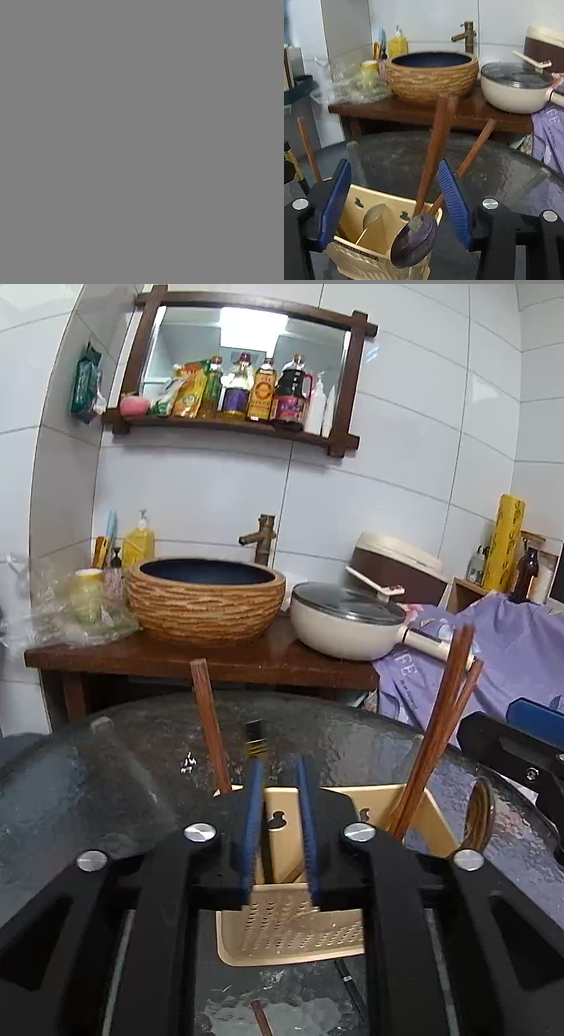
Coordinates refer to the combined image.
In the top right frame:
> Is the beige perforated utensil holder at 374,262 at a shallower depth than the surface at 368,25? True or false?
True.
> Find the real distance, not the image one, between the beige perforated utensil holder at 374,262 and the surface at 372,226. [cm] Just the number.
4.7
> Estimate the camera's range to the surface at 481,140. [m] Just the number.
0.181
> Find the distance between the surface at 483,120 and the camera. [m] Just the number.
0.687
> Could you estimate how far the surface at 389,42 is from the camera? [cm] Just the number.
101.1
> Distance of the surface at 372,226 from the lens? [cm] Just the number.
21.9
